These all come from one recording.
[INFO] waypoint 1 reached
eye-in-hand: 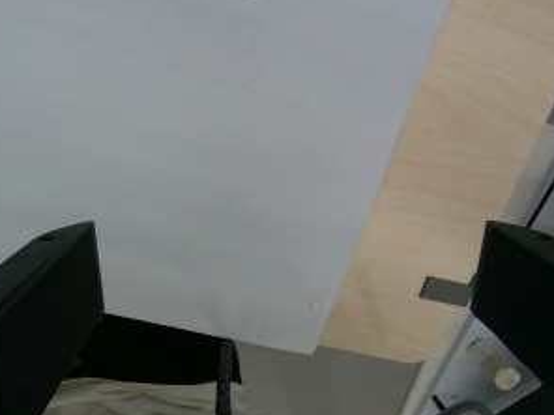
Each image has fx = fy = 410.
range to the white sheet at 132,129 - 31.6 centimetres.
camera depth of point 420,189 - 38.4 centimetres.
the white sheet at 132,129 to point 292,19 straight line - 15.0 centimetres.
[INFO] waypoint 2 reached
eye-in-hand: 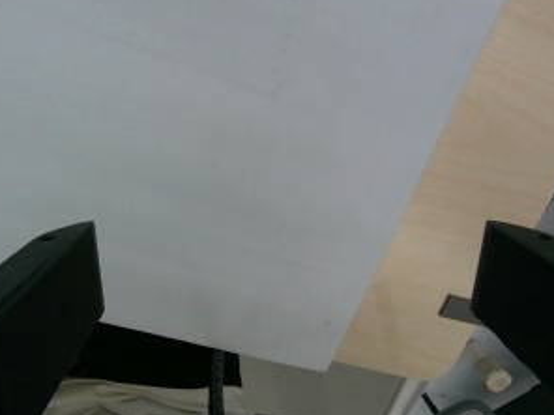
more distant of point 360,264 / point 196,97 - Point 360,264.
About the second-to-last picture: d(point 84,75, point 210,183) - 12.7 centimetres.
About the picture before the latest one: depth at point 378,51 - 32.3 centimetres.
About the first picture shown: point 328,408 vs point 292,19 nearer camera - Point 292,19.
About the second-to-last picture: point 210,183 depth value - 33.6 centimetres.
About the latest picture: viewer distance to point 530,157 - 35.8 centimetres.
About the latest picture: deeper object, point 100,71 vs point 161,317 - Point 161,317.
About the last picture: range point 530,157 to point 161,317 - 34.0 centimetres.
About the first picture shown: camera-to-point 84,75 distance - 30.2 centimetres.
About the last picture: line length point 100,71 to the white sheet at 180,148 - 7.5 centimetres.
